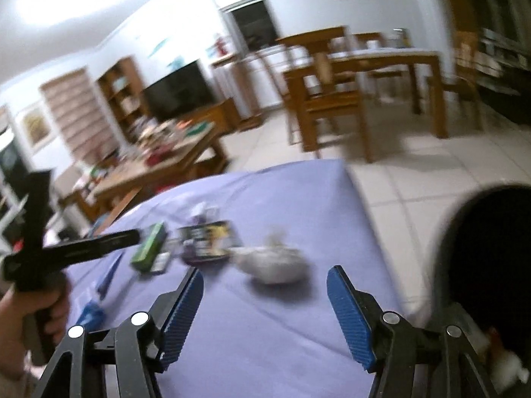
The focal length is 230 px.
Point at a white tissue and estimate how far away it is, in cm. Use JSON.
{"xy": [272, 264], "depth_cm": 20.2}
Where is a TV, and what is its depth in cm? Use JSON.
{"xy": [184, 91], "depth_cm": 296.8}
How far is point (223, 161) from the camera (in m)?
2.240
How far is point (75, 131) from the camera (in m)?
2.653
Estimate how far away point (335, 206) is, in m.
0.274
